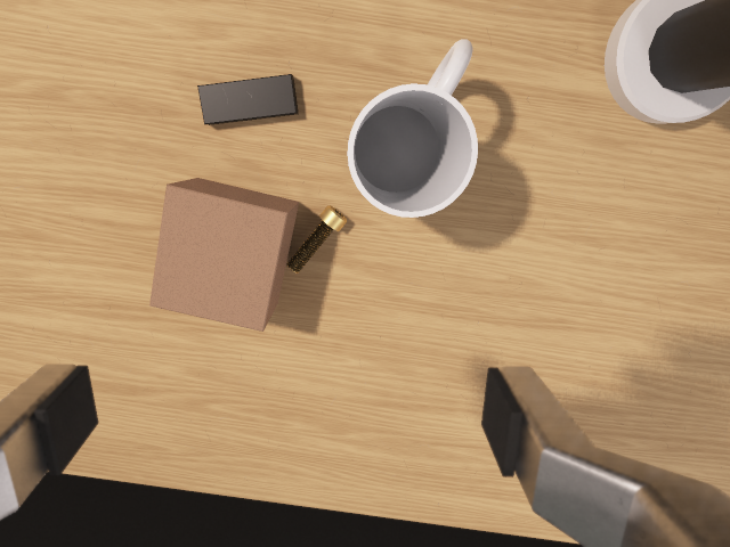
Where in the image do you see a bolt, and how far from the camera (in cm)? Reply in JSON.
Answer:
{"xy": [317, 237], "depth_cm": 36.9}

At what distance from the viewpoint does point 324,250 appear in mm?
385

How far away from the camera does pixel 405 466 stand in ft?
1.423

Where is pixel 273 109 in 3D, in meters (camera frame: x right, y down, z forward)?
(-0.064, -0.113, 0.347)

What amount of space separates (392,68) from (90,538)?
0.618 meters

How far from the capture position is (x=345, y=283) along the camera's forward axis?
0.392 meters

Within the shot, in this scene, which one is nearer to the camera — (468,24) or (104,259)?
(468,24)

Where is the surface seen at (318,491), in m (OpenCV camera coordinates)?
(-0.041, 0.191, 0.439)

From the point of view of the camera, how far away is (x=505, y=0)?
0.344 m

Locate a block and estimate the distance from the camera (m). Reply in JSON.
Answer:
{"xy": [248, 99], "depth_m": 0.345}

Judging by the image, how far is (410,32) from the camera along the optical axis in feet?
1.142

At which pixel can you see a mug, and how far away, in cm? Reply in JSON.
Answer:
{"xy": [415, 143], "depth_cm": 36.3}

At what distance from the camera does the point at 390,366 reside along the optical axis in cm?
41.0

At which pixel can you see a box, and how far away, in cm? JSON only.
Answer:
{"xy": [221, 252], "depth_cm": 31.9}

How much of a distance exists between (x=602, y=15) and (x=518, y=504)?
388mm

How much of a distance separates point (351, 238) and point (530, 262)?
0.138 meters

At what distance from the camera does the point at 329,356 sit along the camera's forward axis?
40.7cm

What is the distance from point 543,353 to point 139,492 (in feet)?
1.860

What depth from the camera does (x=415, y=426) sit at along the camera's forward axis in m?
0.424
